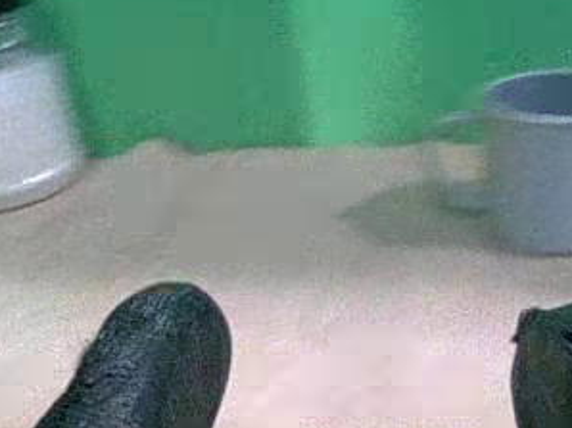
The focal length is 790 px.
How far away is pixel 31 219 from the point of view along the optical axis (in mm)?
535

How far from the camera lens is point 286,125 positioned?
0.587 m

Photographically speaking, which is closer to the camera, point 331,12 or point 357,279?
point 357,279

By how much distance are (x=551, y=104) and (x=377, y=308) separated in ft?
0.504

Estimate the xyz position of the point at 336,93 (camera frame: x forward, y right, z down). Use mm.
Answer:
(568, 36, -86)

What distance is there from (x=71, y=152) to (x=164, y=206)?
0.102m

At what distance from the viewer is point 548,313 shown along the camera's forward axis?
92 mm

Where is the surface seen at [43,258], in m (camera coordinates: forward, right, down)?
(0.482, -0.150, 0.028)

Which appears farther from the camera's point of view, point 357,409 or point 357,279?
point 357,279

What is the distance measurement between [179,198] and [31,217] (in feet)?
0.336

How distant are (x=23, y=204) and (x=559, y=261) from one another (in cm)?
36.3

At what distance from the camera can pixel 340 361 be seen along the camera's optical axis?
0.352 m

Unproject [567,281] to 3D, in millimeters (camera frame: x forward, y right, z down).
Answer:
(384, 140, 34)

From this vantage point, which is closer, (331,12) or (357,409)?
(357,409)

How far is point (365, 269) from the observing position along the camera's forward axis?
42.1cm

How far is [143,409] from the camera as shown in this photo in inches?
2.73

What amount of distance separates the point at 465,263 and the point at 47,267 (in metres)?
0.247

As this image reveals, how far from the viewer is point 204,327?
9.4 cm

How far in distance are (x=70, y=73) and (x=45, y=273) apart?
0.206 meters

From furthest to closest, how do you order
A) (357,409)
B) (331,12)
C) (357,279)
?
(331,12)
(357,279)
(357,409)

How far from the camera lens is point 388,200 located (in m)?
0.489

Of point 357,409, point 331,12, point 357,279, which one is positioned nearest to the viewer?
point 357,409

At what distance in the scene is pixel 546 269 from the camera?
15.58 inches
